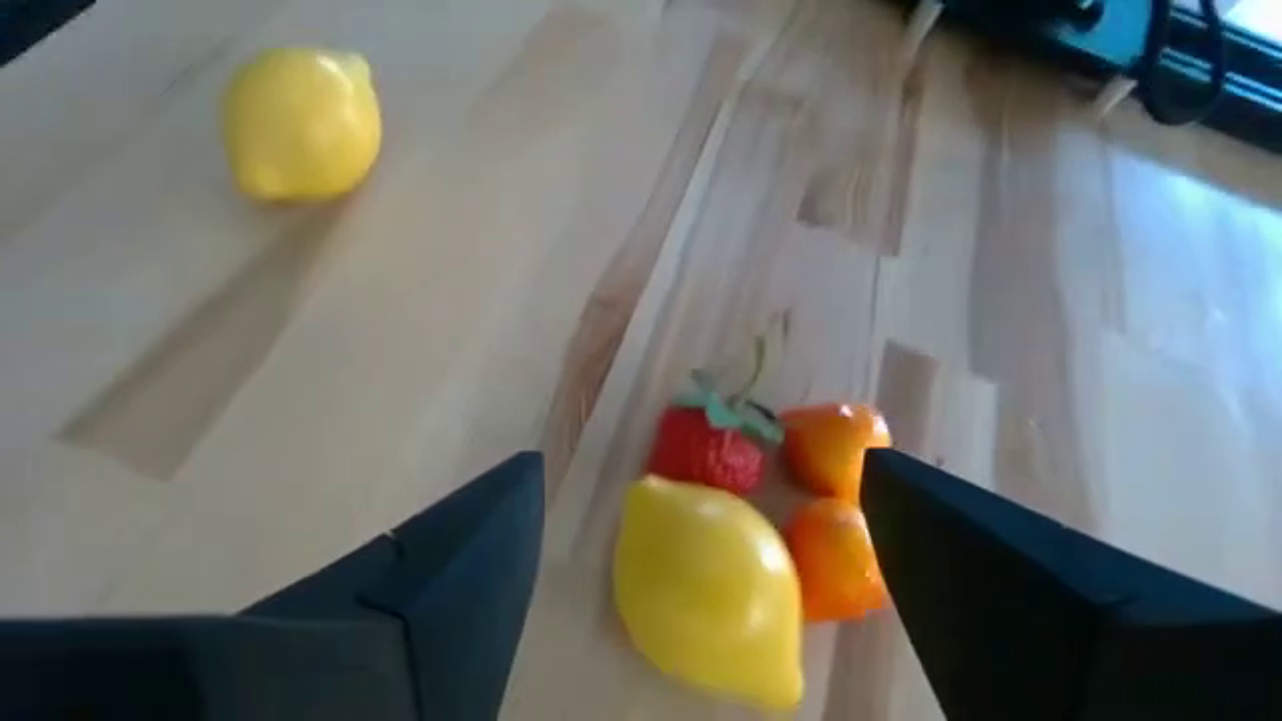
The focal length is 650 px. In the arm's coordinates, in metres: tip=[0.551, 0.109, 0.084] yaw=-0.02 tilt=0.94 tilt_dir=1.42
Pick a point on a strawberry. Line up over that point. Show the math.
Strawberry: pixel (708, 443)
Going straight down, the gripper lands at: (663, 549)
Gap right in the picture: about 0.013 m
Gap up in the picture: about 0.030 m
Picture right, in the arm's axes = (cos(yaw), sin(yaw)) = (cos(-0.02), sin(-0.02)) = (1.000, -0.020)
Picture up, in the arm's axes = (-sin(yaw), cos(yaw)) = (0.020, 1.000)
Move = gap right * picture right + gap up * picture up = 0.013 * (1.000, -0.020) + 0.030 * (0.020, 1.000) = (0.014, 0.030) m
Goal = tip + move = (0.551, 0.109) + (0.014, 0.030) = (0.565, 0.139) m
Distance to move = sqrt(0.014^2 + 0.030^2) = 0.033 m
Lined up to begin with (within 0.02 m)? 0.033 >= 0.02, so no
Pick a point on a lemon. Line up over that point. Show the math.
Lemon: pixel (706, 577)
Going straight down, the gripper lands at: (663, 549)
Gap right in the picture: about 0.010 m
Gap up in the picture: about -0.006 m
Picture right, in the arm's axes = (cos(yaw), sin(yaw)) = (cos(-0.02), sin(-0.02)) = (1.000, -0.020)
Picture up, in the arm's axes = (-sin(yaw), cos(yaw)) = (0.020, 1.000)
Move = gap right * picture right + gap up * picture up = 0.010 * (1.000, -0.020) + (-0.006) * (0.020, 1.000) = (0.010, -0.006) m
Goal = tip + move = (0.551, 0.109) + (0.010, -0.006) = (0.561, 0.103) m
Distance to move = sqrt(0.010^2 + (-0.006)^2) = 0.012 m
Lined up to begin with (within 0.02 m)? 0.012 < 0.02, so yes
